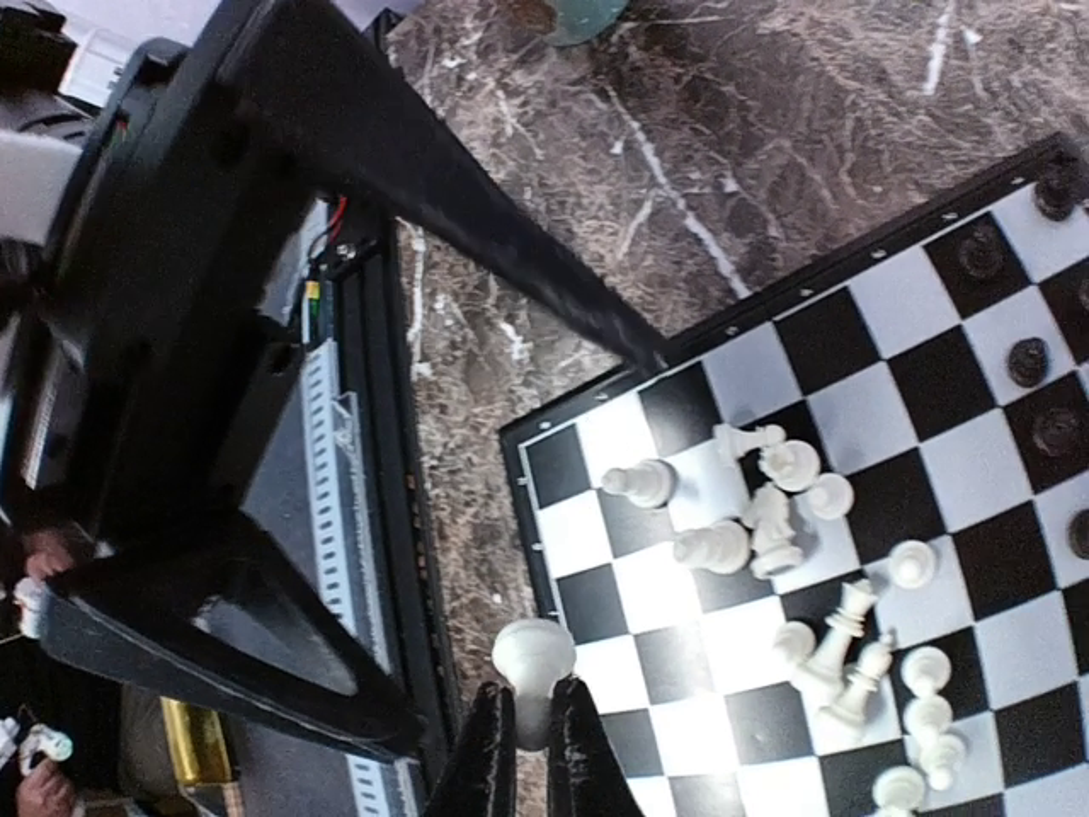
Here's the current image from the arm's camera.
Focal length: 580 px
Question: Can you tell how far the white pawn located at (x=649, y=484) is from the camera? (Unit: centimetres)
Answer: Its depth is about 21.6 cm.

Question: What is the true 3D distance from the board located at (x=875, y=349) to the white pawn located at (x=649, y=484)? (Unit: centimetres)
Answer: I get 9.7 cm.

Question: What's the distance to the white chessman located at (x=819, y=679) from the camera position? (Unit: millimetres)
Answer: The depth is 157 mm.

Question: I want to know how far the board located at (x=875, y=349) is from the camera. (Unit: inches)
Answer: The depth is 7.0 in.

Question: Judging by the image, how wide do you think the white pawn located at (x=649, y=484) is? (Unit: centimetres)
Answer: Maybe 1.7 cm.

